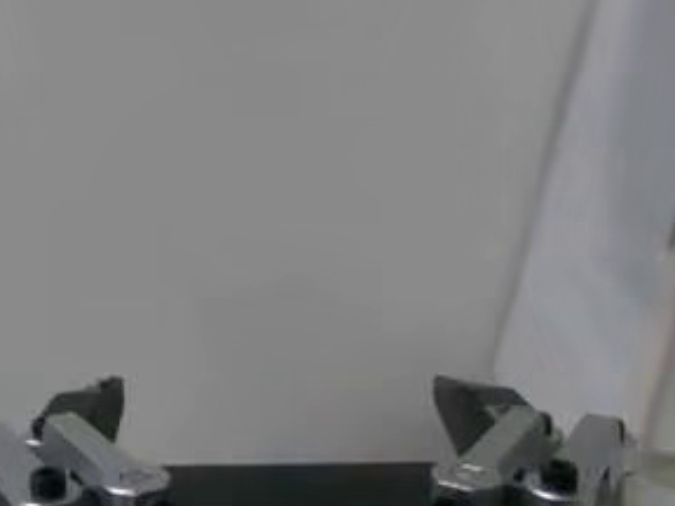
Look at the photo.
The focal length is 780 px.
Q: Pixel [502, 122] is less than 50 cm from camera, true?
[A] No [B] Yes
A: [A] No
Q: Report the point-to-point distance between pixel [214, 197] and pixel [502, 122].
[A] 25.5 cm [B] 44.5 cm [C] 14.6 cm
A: [A] 25.5 cm
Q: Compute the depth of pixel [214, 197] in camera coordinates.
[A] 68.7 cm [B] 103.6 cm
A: [A] 68.7 cm
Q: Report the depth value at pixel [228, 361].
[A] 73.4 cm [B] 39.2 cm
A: [A] 73.4 cm
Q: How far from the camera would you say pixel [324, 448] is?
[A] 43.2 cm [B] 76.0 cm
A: [B] 76.0 cm
